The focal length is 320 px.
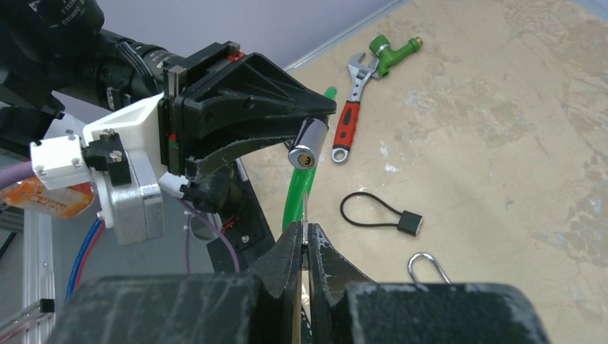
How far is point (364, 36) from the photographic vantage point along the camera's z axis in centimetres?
69.8

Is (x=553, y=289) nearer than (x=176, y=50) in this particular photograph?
Yes

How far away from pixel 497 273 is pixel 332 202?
0.279 m

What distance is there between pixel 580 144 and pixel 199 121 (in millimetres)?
572

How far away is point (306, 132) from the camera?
229 mm

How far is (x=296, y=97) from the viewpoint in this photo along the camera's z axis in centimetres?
25.2

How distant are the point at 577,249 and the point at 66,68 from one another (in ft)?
2.006

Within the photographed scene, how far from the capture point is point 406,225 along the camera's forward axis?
0.497m

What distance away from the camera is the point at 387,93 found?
0.623m

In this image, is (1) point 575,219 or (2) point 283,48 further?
(2) point 283,48

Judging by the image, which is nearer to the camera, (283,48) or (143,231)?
(143,231)

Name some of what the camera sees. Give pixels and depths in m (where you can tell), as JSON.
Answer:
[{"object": "key", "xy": [304, 222]}, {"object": "wrench", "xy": [350, 123], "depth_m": 0.606}]

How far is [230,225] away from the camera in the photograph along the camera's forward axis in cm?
60.8

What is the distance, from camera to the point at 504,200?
48.0 centimetres

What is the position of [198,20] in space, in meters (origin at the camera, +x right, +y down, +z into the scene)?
(-0.206, -0.296, 0.618)

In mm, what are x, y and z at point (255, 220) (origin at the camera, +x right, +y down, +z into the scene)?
(-92, 91, 598)

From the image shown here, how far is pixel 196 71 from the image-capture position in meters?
0.207

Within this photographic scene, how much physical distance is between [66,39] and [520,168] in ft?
1.898
